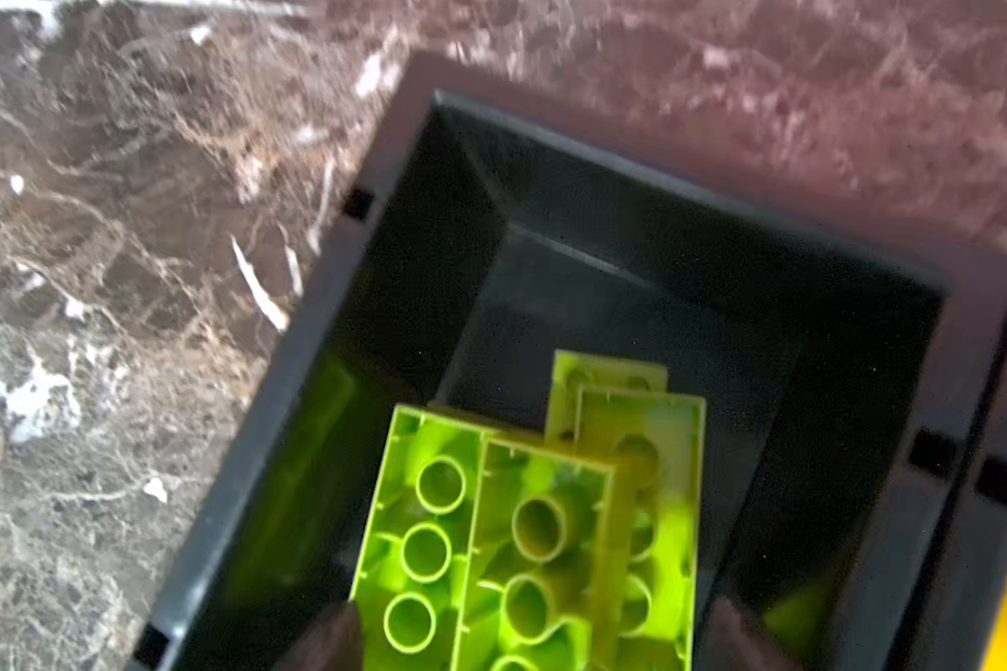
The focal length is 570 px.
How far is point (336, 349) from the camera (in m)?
0.118
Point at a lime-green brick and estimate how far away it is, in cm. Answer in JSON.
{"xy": [646, 429], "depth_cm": 14.1}
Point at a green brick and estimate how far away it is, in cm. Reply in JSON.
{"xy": [533, 654], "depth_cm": 12.0}
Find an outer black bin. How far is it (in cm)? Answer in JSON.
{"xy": [528, 232], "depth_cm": 18.5}
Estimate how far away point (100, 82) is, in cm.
23.2
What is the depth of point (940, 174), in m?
0.174
